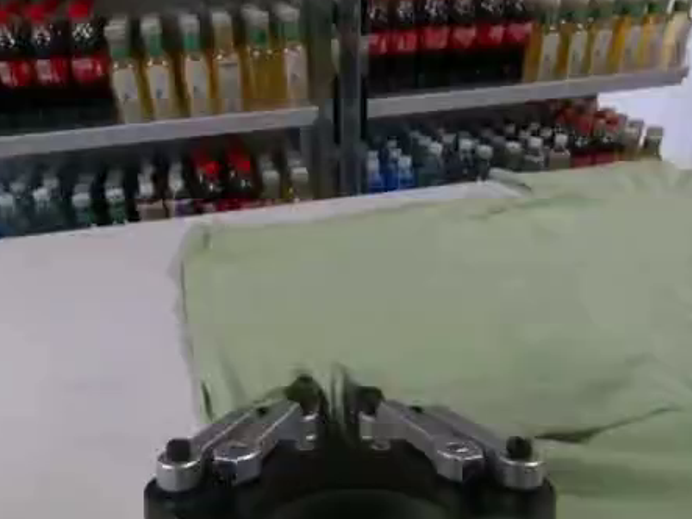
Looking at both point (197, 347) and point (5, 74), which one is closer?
point (197, 347)

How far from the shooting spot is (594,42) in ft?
4.273

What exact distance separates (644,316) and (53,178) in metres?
1.210

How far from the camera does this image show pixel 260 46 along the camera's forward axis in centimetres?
109.6

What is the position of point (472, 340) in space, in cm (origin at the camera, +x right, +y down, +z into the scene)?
(7.5, 4.9, 31.8)

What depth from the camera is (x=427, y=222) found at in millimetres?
453

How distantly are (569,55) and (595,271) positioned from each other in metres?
1.095

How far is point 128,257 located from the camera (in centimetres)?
40.5

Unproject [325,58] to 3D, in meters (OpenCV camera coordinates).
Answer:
(-0.045, -0.419, 1.083)

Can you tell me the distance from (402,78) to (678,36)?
721 mm

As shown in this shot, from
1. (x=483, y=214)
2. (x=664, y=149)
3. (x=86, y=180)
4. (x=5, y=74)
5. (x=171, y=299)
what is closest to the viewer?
(x=171, y=299)

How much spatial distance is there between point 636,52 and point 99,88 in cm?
128.1

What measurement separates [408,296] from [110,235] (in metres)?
0.269

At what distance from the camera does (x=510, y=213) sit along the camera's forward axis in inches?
18.52

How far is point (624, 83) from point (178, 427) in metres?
1.441

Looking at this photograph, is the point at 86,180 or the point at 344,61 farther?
the point at 86,180

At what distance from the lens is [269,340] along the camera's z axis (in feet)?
1.032

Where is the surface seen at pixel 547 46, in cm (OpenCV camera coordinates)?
(47.4, -50.5, 127.1)

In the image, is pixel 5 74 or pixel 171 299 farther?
pixel 5 74

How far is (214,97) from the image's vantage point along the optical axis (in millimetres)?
1107

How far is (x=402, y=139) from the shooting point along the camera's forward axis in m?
1.416

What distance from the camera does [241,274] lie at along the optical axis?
1.253 ft

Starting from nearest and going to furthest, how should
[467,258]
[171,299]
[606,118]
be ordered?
[171,299] → [467,258] → [606,118]
